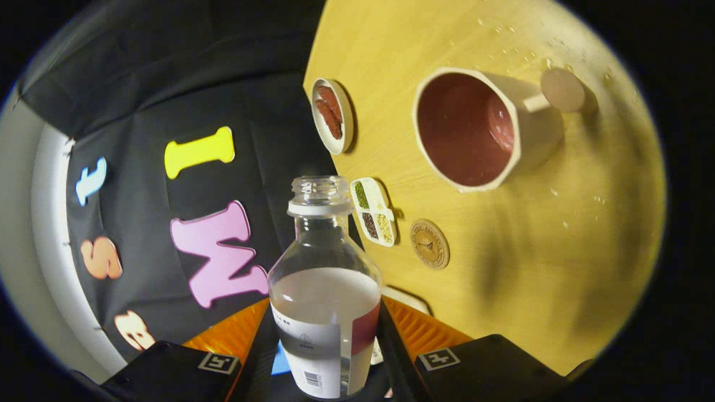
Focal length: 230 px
Query: Estimate depth: point (331, 117).
1: 0.314m
2: 0.551m
Result: 2: 0.551m
Query: What depth does the camera see point (229, 335) at?
1: 0.051m
2: 0.145m
3: 0.086m
Result: 3: 0.086m
Query: Report the depth difference of point (136, 175) with respect to point (302, 305).
1: 1.197m
2: 0.789m
3: 0.520m
Result: 3: 0.520m
Query: When you look at this picture and think about how far things are from the camera, which would you say is nearer, point (493, 286) or point (128, 208)?
1: point (128, 208)
2: point (493, 286)
Result: 2: point (493, 286)
Query: I want to know how far point (493, 286) is from point (229, 335).
1: 0.197m
2: 0.321m
Result: 2: 0.321m
Query: What's the camera depth reading for point (132, 156)?
1: 1.451m
2: 0.410m
3: 0.625m
4: 0.952m
Result: 3: 0.625m
